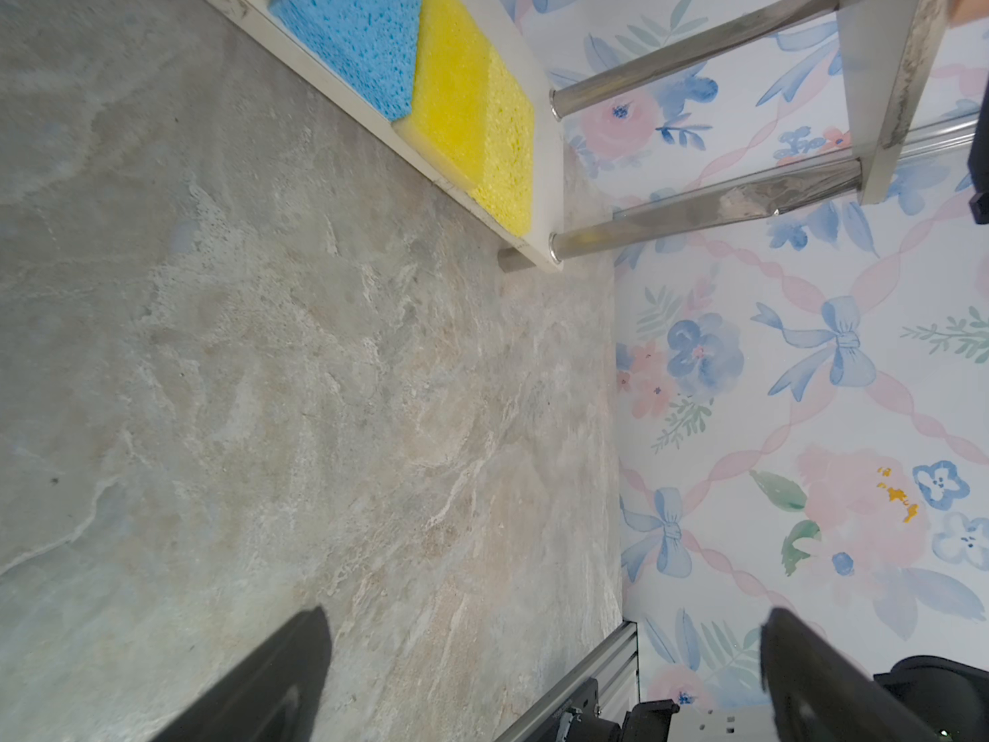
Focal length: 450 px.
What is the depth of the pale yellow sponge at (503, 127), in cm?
36.0
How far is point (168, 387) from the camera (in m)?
0.221
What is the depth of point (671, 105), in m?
0.684
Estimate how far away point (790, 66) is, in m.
0.615
